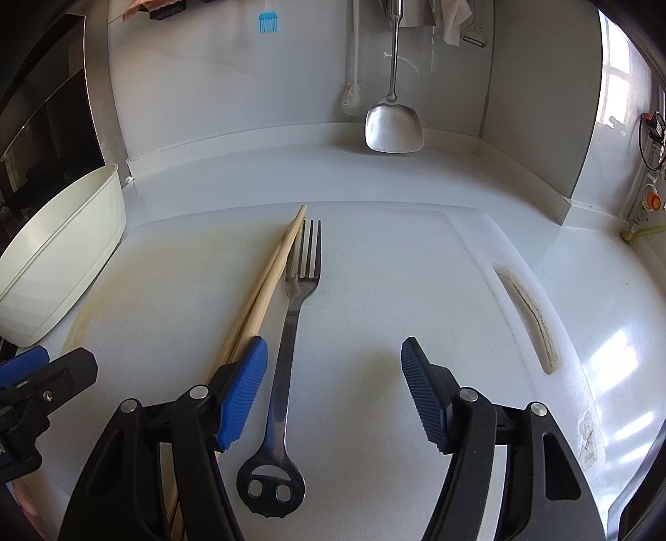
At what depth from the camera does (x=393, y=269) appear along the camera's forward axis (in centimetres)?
16.9

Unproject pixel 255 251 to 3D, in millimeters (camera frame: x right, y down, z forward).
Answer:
(-58, -23, 181)

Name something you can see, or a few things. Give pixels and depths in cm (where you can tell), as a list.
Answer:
- metal fork (291, 316): 14.1 cm
- blue silicone brush (268, 22)
- white brush (351, 98): 35.0 cm
- steel spatula (393, 125): 32.9 cm
- white cutting board (416, 291): 15.6 cm

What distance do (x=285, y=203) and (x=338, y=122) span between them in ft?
0.894

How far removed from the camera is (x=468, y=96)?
35.4 cm

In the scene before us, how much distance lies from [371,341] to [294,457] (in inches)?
2.77

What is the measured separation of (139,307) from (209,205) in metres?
0.151

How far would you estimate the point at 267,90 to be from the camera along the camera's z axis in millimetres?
338

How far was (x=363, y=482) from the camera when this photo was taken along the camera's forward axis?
83mm

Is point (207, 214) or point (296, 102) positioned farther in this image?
point (296, 102)

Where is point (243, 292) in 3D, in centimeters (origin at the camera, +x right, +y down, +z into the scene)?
(-5.7, 0.5, 15.4)

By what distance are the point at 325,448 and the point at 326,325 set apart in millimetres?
66

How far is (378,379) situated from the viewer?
117mm

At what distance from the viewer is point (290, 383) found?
11.5 cm

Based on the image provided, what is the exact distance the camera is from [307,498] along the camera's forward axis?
0.077 metres

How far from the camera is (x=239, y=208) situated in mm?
227

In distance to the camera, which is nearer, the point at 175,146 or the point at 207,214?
the point at 207,214

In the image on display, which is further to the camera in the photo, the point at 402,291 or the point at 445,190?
the point at 445,190
